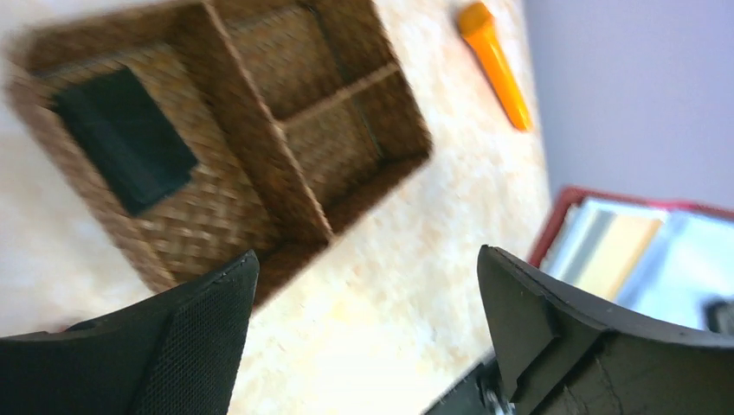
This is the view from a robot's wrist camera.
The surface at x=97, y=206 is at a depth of 0.219 metres.
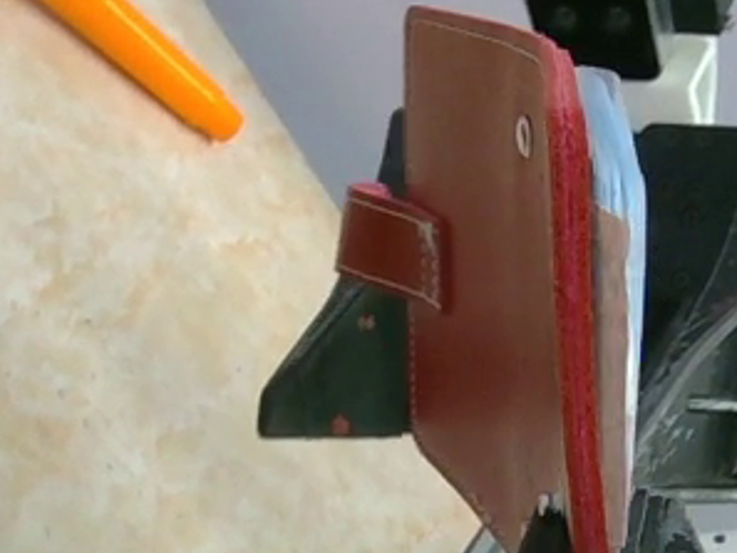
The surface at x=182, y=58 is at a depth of 0.735 metres.
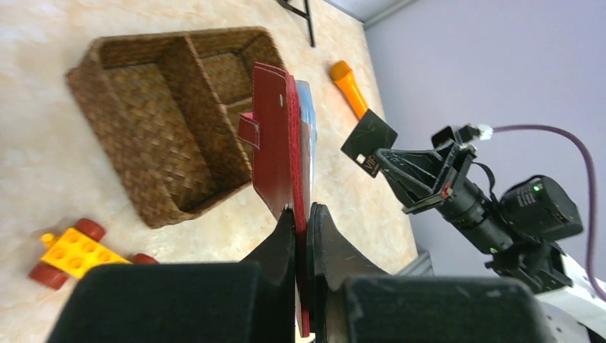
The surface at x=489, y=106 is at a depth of 0.771 metres.
